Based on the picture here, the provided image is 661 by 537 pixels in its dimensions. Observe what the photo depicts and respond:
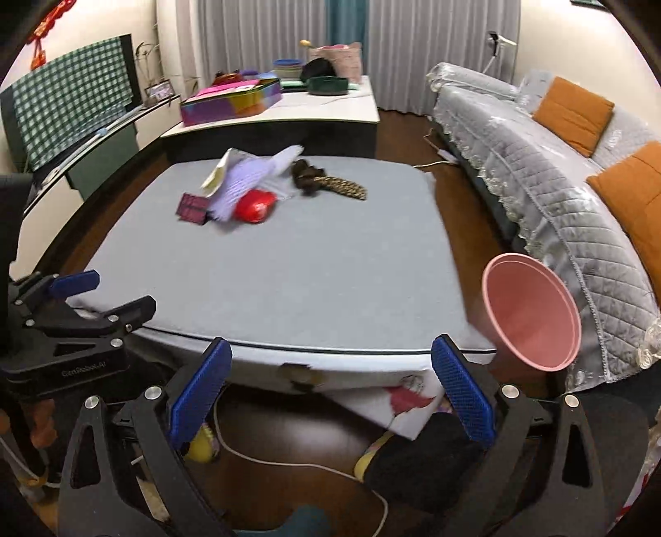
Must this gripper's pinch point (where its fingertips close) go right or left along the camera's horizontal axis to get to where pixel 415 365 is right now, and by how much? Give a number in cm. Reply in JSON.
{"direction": "right", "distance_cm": 9.3}

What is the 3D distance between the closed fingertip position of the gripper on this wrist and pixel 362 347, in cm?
15.2

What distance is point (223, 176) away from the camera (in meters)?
0.365

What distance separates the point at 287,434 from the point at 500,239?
38.84 inches

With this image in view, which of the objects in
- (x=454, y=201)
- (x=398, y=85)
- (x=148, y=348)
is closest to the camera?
(x=148, y=348)

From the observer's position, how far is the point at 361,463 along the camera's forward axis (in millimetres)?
373

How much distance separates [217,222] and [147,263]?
14.7 centimetres

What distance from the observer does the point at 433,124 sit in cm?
154.4

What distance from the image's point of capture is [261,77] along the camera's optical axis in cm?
82.0

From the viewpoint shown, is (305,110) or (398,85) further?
(398,85)

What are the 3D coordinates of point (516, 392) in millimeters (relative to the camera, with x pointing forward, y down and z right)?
(61, 41, 63)

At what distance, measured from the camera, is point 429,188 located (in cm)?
48.7

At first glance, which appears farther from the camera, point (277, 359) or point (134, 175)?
point (134, 175)

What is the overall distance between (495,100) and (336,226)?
167.7 centimetres

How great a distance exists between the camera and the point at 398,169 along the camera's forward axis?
1.744 ft

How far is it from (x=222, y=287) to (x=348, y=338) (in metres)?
0.180

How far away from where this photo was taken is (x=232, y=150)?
0.396 m

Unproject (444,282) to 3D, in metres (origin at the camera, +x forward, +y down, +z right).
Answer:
(0.326, 0.016, 0.158)

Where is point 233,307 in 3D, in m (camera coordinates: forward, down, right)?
(0.301, 0.046, -0.122)

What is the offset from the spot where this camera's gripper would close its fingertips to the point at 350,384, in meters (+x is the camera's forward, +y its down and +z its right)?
(0.149, 0.097, 0.023)

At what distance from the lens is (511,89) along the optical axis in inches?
45.66

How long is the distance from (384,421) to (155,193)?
2.196ft

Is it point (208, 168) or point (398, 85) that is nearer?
point (208, 168)

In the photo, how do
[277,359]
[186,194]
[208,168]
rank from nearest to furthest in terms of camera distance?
1. [277,359]
2. [186,194]
3. [208,168]

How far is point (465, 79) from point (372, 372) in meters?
1.969

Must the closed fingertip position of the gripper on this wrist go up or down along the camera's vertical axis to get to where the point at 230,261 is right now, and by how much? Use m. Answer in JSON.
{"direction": "up", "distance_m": 0.051}

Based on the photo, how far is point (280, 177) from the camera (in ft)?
1.626
